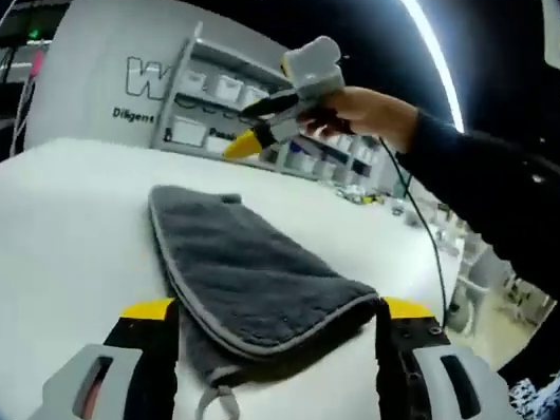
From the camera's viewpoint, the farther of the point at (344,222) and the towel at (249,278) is the point at (344,222).
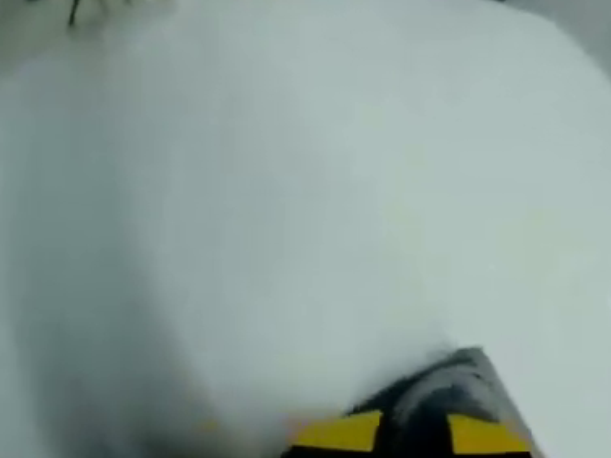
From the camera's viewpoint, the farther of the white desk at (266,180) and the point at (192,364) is the white desk at (266,180).
